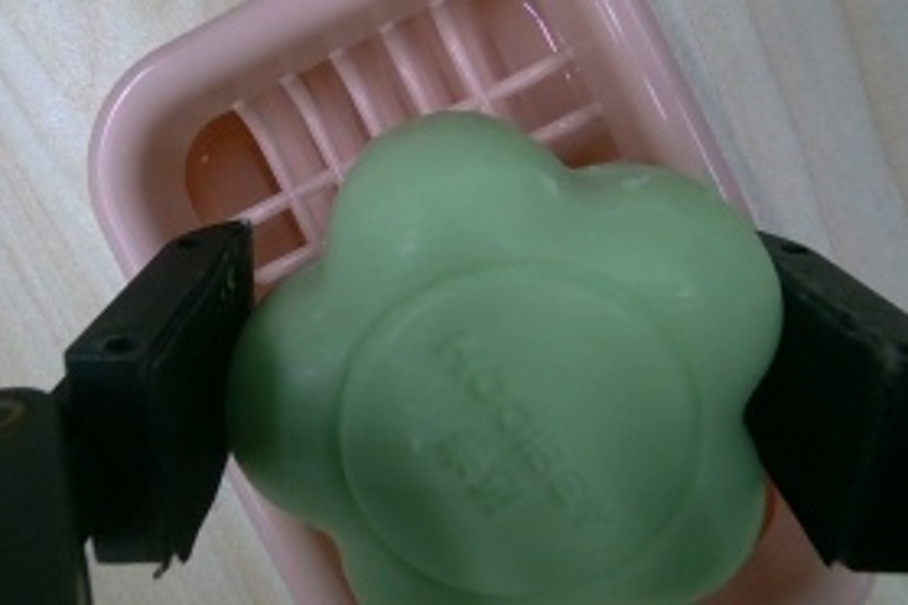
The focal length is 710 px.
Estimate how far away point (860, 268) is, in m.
0.131
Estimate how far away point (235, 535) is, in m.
0.141
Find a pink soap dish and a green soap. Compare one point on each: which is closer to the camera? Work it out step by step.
Pink soap dish: pixel (480, 11), depth ≈ 12.5 cm
Green soap: pixel (499, 369), depth ≈ 6.8 cm
Compare the depths: 6.8 < 12.5
Answer: green soap
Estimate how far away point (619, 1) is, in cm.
9.7
